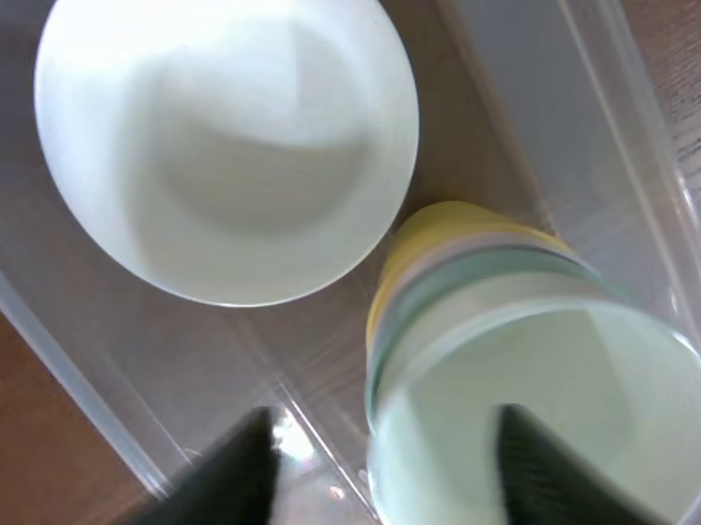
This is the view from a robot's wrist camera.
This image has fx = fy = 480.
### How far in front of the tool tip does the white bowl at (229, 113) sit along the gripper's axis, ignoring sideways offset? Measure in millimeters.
124

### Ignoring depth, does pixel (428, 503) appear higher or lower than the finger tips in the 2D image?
lower

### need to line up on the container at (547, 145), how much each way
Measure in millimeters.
right 74 and up 23

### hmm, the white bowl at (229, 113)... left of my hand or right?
left

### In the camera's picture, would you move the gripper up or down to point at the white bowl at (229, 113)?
up

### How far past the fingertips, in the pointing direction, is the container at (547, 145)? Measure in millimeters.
157

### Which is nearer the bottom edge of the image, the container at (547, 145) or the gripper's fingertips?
the gripper's fingertips

